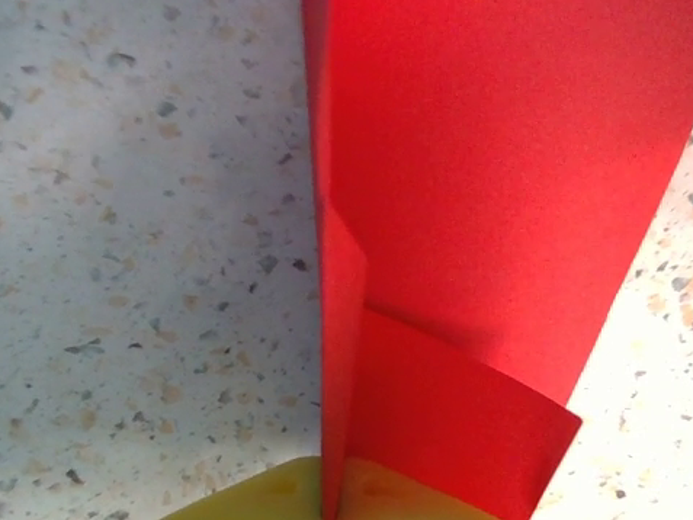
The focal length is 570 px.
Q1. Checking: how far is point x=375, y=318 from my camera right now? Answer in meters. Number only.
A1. 0.103

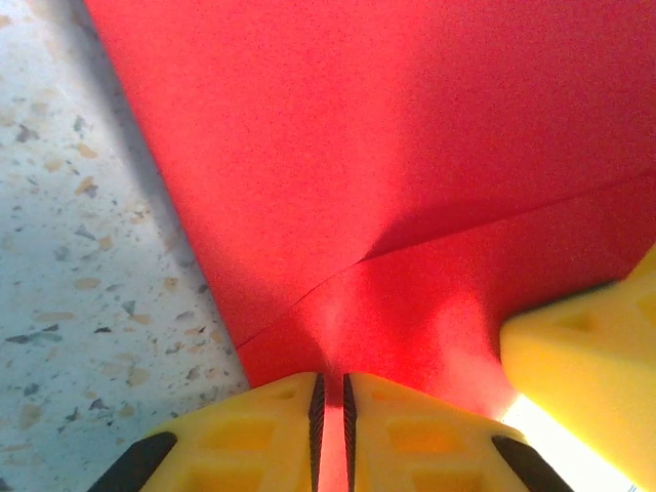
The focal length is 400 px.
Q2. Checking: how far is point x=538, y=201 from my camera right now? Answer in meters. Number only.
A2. 0.090

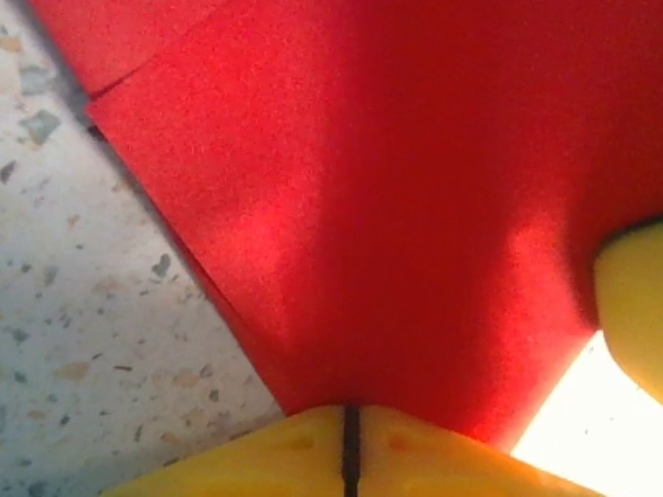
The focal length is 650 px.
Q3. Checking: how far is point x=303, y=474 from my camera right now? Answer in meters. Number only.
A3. 0.071

